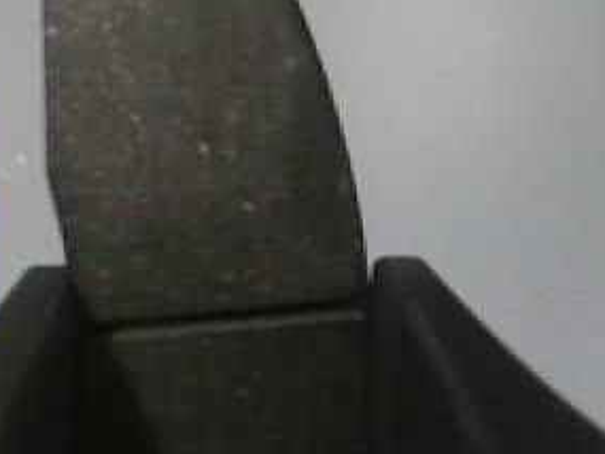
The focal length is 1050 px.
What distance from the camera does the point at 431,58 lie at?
130.7cm

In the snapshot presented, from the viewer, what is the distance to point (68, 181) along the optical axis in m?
0.126

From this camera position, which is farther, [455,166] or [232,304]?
[455,166]

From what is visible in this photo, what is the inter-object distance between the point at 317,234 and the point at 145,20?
0.033 meters

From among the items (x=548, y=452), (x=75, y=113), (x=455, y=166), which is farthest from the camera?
(x=455, y=166)

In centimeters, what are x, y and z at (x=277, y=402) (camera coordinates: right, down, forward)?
(-0.3, 2.1, 13.1)

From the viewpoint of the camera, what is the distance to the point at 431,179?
1235 mm

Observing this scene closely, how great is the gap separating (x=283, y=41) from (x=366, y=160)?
1.105 m

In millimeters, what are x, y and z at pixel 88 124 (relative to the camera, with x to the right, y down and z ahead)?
(-26, -12, 124)

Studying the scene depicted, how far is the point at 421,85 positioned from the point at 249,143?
118.2 cm

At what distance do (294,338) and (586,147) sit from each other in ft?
4.047

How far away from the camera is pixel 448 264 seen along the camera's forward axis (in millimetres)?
1196

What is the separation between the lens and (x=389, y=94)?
4.169ft

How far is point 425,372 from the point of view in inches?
3.88

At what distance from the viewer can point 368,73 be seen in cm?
127.4

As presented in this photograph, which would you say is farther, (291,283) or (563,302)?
(563,302)

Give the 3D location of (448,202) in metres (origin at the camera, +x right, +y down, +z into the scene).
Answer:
(0.168, -0.029, 1.229)

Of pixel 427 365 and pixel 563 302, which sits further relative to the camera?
pixel 563 302

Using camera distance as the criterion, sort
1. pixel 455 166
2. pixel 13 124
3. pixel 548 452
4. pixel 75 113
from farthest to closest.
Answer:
1. pixel 455 166
2. pixel 13 124
3. pixel 75 113
4. pixel 548 452

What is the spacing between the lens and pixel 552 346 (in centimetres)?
118.9

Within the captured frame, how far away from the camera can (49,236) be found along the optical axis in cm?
109.2

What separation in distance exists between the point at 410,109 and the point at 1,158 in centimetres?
48.6
